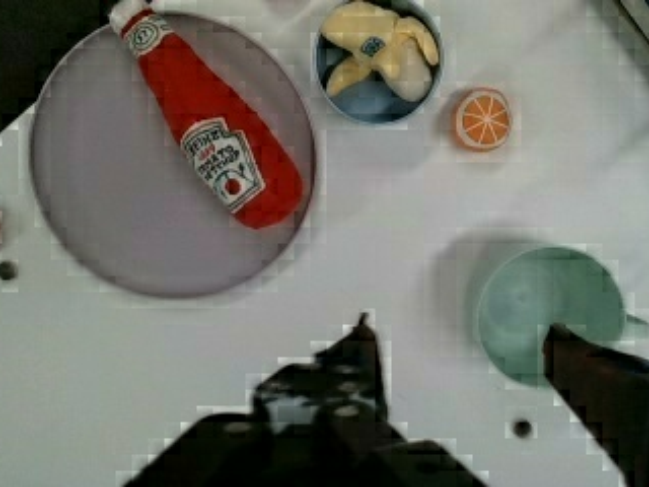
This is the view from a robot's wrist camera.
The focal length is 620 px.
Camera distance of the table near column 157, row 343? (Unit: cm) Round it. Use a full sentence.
The table near column 157, row 343 appears at a camera distance of 58 centimetres.
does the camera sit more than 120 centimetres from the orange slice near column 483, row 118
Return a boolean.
False
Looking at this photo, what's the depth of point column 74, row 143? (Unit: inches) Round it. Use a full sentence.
In camera coordinates, point column 74, row 143 has a depth of 22 inches.
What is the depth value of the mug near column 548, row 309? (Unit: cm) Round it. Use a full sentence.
The mug near column 548, row 309 has a depth from the camera of 57 centimetres.
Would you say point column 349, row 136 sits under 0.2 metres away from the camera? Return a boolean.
False
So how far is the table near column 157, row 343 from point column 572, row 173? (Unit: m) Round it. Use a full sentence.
Taking depth into account, the table near column 157, row 343 and point column 572, row 173 are 0.42 metres apart.
